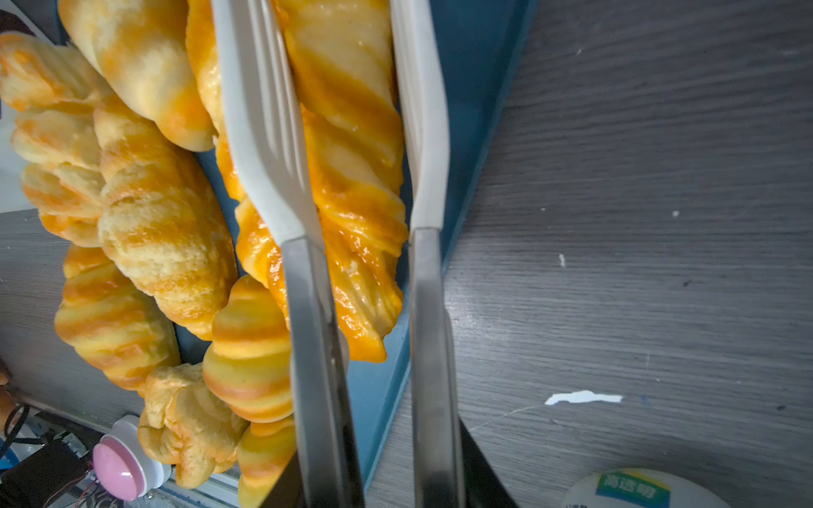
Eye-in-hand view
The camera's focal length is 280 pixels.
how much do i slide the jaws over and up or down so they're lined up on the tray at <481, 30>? Right: 39 mm, up: 112 mm
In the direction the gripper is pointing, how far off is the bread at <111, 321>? 101 mm
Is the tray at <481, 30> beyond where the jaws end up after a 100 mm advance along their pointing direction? Nope
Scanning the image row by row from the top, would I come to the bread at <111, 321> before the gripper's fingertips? Yep
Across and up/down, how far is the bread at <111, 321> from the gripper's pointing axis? Left: 193 mm, down: 41 mm
